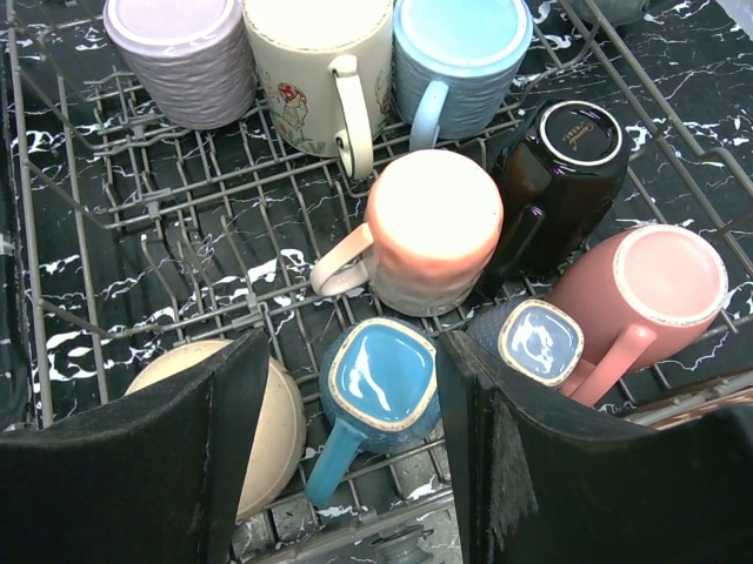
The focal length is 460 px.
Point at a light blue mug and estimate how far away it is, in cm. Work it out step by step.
Location: (461, 49)
Opposite edges: (395, 75), (514, 75)
Size in pixels = 514 - 395 = 119 px
True size ≈ 8.7 cm
Distance from the camera = focal length · true size / size in pixels = 460 · 8.7 / 119 = 33.6 cm
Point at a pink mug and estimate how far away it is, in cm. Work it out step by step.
Location: (644, 293)
Opposite edges: (593, 248), (662, 359)
Size in pixels = √((662 - 593)² + (359 - 248)²) = 131 px
True size ≈ 7.0 cm
Distance from the camera = focal length · true size / size in pixels = 460 · 7.0 / 131 = 24.6 cm
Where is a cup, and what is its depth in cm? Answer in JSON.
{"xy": [427, 235], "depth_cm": 26.1}
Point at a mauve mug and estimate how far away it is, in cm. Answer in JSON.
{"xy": [186, 49], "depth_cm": 32.2}
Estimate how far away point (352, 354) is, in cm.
22.4
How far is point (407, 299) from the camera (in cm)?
30.8
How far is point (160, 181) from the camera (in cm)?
39.4
